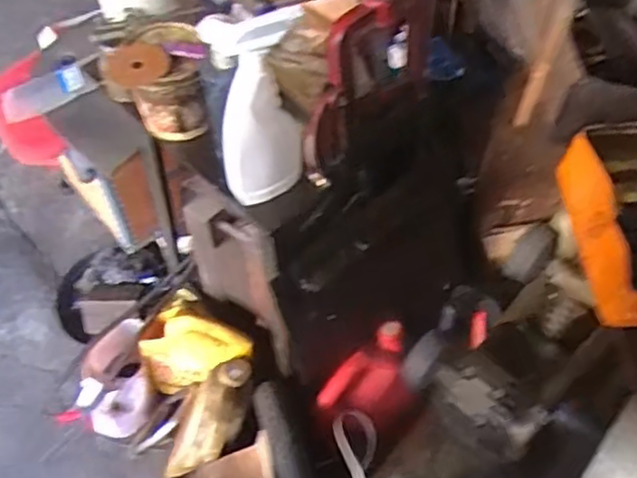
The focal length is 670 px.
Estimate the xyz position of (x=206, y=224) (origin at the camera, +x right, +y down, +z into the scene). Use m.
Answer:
(-0.203, -0.025, 1.227)

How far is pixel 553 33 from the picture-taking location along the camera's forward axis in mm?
1047

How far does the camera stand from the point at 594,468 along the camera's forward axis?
770 mm

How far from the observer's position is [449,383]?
857 mm

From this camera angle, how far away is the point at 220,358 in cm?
129.5

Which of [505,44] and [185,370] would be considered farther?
[185,370]

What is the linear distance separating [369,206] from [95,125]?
0.52 metres

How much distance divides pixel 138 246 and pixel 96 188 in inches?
9.84

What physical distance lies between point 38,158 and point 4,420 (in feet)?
1.92

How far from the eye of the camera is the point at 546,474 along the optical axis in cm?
99.3

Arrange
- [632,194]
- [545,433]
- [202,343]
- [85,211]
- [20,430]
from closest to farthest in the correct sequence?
1. [632,194]
2. [545,433]
3. [202,343]
4. [20,430]
5. [85,211]

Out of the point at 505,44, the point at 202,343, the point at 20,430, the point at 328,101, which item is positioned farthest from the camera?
the point at 20,430

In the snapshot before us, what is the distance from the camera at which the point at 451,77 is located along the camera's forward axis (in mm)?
1039

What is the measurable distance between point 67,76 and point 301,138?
620mm

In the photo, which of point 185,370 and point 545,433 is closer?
point 545,433

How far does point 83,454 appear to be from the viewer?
1.38 metres

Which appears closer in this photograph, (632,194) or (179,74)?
(632,194)

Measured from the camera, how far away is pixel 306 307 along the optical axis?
1.17m

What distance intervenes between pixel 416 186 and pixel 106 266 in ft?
2.44

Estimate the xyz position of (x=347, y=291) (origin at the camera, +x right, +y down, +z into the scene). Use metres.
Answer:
(0.051, 0.090, 1.149)

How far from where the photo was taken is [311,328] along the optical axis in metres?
1.19

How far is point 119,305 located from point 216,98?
0.73 metres

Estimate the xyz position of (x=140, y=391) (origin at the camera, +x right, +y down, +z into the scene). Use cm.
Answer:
(-36.6, 31.4, 137.1)
